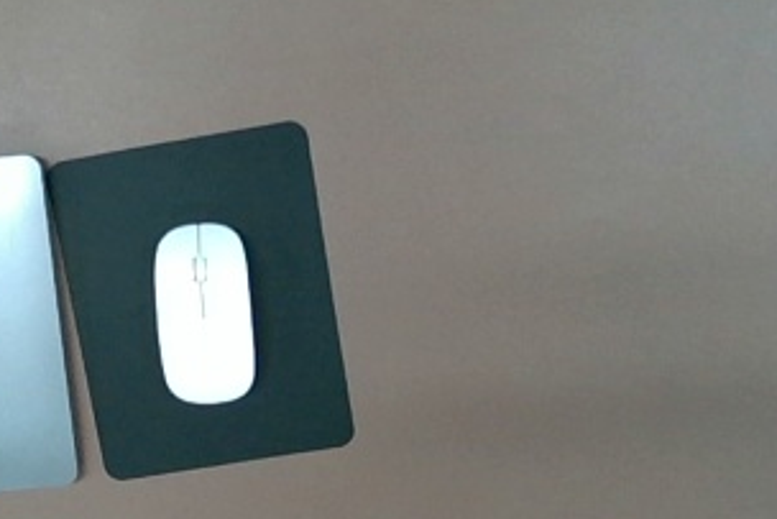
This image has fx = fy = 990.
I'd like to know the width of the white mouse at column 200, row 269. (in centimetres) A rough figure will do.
6
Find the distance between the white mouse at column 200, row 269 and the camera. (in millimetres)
608
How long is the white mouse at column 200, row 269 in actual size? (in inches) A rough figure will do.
4
